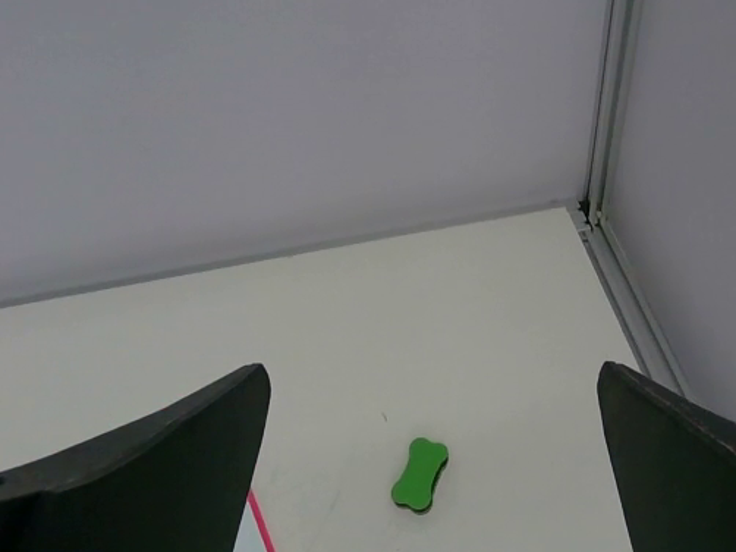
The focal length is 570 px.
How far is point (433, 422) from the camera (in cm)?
62.7
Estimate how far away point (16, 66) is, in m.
0.610
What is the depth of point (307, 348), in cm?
71.0
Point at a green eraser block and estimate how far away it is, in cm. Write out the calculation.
Position in the image: (412, 492)
Edge pixels: (408, 507), (431, 442)
Size in the image = √((431 − 408)² + (507 − 442)²) = 69 px
Actual size ≈ 6.9 cm
Distance from the camera = focal length × actual size / size in the image = 570 × 6.9 / 69 = 57.0 cm
